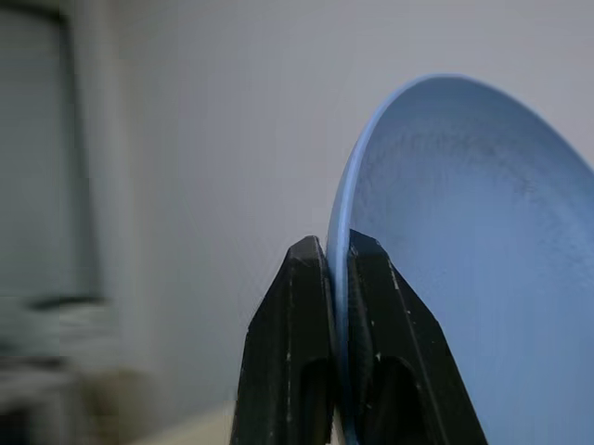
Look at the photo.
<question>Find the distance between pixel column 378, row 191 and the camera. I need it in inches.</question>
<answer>Approximately 4.8 in.</answer>
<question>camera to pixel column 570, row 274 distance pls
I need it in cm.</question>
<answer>Approximately 17.3 cm.</answer>
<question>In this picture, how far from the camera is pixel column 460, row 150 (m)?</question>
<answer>Approximately 0.155 m.</answer>
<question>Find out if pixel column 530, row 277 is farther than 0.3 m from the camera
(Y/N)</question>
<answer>N.</answer>
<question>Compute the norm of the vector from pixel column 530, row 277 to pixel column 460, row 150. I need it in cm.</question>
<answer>Approximately 6.4 cm.</answer>
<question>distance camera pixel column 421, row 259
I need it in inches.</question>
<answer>Approximately 5.2 in.</answer>
